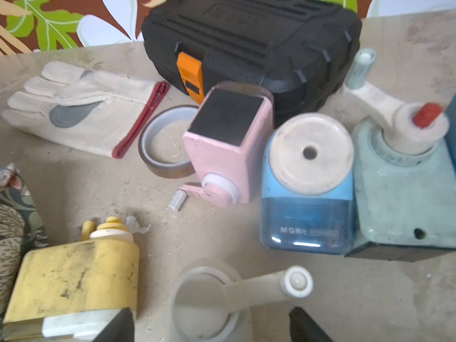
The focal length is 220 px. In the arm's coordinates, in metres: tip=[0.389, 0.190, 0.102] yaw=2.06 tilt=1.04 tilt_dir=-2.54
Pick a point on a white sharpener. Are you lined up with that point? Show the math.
White sharpener: at (210, 339)
Where the gripper would land, going straight down: (215, 323)
Gap right in the picture ≈ -0.004 m
Gap up in the picture ≈ -0.006 m
Picture right, in the arm's axes = (cos(yaw), sin(yaw)) = (cos(2.06), sin(2.06)) = (-0.470, 0.883)
Picture up, in the arm's axes = (-sin(yaw), cos(yaw)) = (-0.883, -0.470)
Move = gap right × picture right + gap up × picture up = -0.004 × (-0.470, 0.883) + (-0.006) × (-0.883, -0.470) = (0.007, -0.001) m
Goal = tip + move = (0.389, 0.190) + (0.007, -0.001) = (0.396, 0.189) m
Length of the move = √(0.007² + (-0.001)²) = 0.007 m
Lined up (within 0.02 m)? 0.007 < 0.02, so yes
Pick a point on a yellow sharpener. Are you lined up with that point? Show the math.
Yellow sharpener: at (76, 281)
Where the gripper would land, going straight down: (215, 323)
Gap right in the picture ≈ -0.105 m
Gap up in the picture ≈ 0.026 m
Picture right, in the arm's axes = (cos(yaw), sin(yaw)) = (cos(2.06), sin(2.06)) = (-0.470, 0.883)
Picture up, in the arm's axes = (-sin(yaw), cos(yaw)) = (-0.883, -0.470)
Move = gap right × picture right + gap up × picture up = -0.105 × (-0.470, 0.883) + 0.026 × (-0.883, -0.470) = (0.026, -0.105) m
Goal = tip + move = (0.389, 0.190) + (0.026, -0.105) = (0.415, 0.085) m
Length of the move = √(0.026² + (-0.105)²) = 0.108 m
Lined up (within 0.02 m)? 0.108 ≥ 0.02, so no
